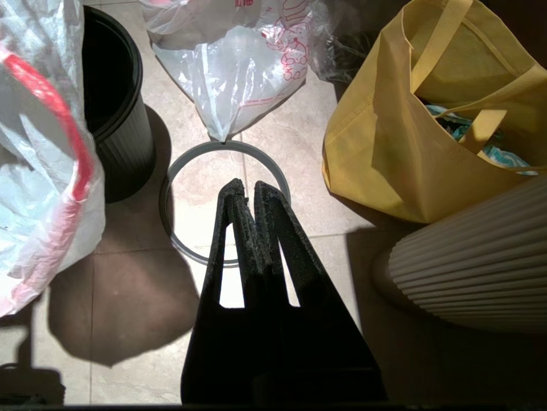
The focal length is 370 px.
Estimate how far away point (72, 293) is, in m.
0.67
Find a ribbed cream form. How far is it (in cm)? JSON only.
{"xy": [496, 264], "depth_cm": 38.4}
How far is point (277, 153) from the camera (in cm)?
75.1
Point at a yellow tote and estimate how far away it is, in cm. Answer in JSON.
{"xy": [428, 126], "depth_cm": 41.7}
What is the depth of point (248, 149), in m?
0.75
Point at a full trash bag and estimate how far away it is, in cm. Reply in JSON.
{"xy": [228, 63], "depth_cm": 73.9}
